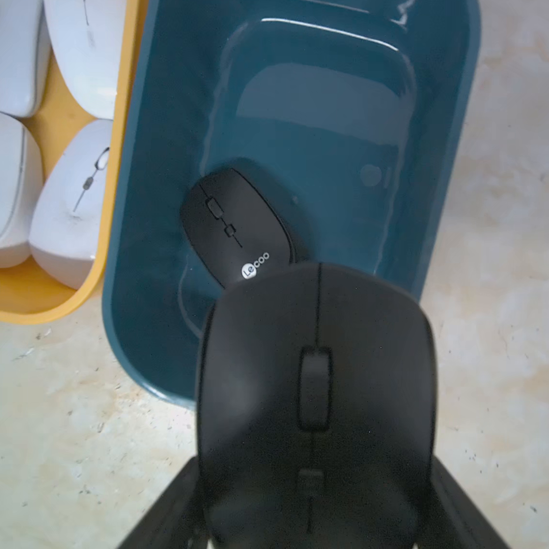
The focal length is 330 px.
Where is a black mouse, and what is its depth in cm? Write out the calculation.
Position in the image: (232, 226)
Endpoints: (198, 254), (268, 204)
Span in the image = √((268 - 198)² + (254 - 204)²) = 86 px
Actual span ≈ 5.3 cm
Distance from the camera = focal length × actual span / span in the image = 330 × 5.3 / 86 = 20.3 cm
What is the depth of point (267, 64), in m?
0.216
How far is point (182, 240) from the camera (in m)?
0.215
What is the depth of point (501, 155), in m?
0.218
